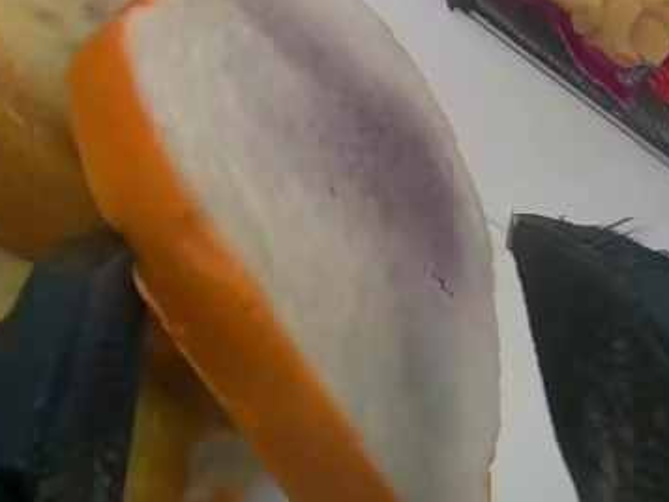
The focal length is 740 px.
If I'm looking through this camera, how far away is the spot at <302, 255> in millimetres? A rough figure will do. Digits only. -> 98
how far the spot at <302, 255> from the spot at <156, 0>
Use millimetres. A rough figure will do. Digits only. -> 43
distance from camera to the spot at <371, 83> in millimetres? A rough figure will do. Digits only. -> 162
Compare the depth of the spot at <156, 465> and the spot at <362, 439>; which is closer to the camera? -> spot at <362, 439>
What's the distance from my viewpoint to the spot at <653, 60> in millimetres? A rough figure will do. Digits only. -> 458
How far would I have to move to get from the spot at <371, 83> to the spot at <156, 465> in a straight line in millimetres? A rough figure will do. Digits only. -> 92
